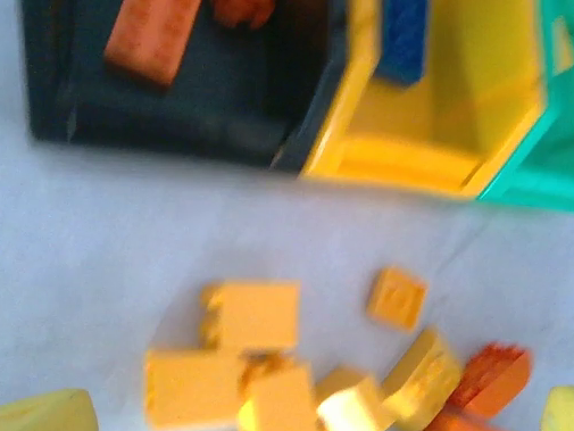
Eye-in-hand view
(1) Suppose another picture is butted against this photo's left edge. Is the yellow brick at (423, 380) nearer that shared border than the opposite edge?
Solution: no
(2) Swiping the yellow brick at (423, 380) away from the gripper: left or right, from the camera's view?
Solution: right
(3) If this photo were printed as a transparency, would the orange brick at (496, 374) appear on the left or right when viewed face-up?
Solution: right
